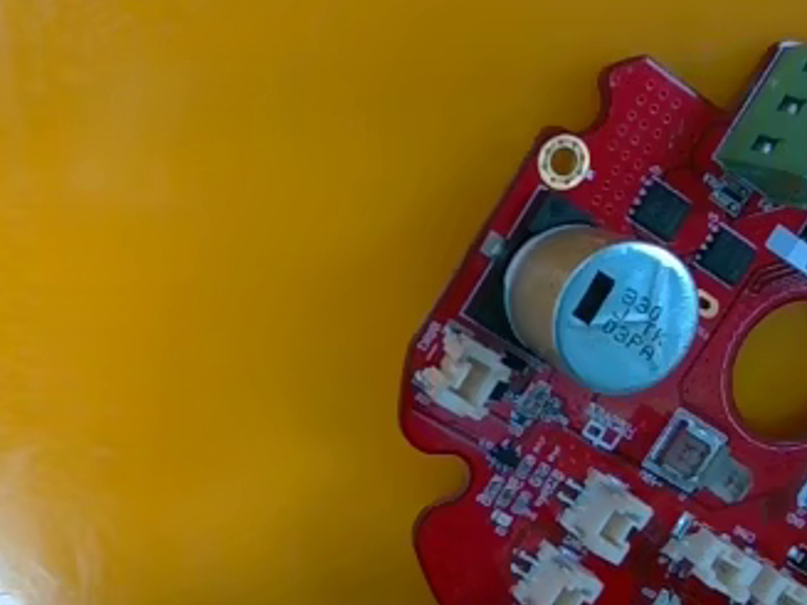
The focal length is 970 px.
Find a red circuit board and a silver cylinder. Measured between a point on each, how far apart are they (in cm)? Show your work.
Red circuit board: pixel (475, 554), depth ≈ 11.9 cm
Silver cylinder: pixel (595, 307), depth ≈ 9.6 cm
Offset in the image plane ≈ 3.1 cm
Depth offset = 11.9 - 9.6 = 2.3 cm
Straight-line distance = √(offset in the image plane² + depth offset²) = √(3.1² + 2.3²) = 3.9 cm
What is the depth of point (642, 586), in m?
0.12
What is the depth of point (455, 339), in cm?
10.9
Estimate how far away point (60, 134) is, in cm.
11.1
